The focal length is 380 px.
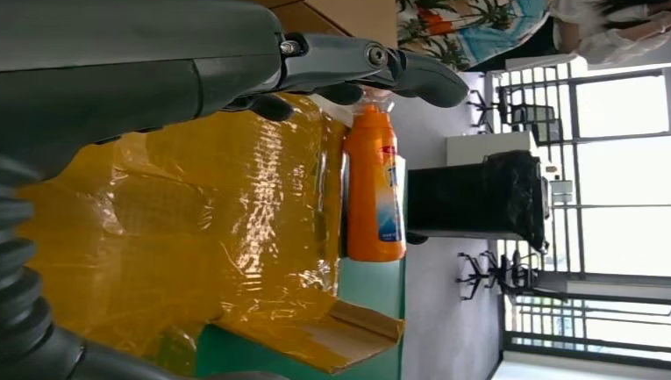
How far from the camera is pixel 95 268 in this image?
210 millimetres

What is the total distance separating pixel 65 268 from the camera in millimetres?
197

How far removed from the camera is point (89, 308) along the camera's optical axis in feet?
0.679

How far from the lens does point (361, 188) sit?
0.484m

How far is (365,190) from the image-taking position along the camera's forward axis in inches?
19.09

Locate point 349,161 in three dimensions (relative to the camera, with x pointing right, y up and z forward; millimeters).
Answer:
(18, 37, 486)

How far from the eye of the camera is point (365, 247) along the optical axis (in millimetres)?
485

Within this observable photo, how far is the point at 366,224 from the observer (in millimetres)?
485

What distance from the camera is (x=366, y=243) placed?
1.590 ft

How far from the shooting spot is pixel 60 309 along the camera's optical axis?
0.640 feet
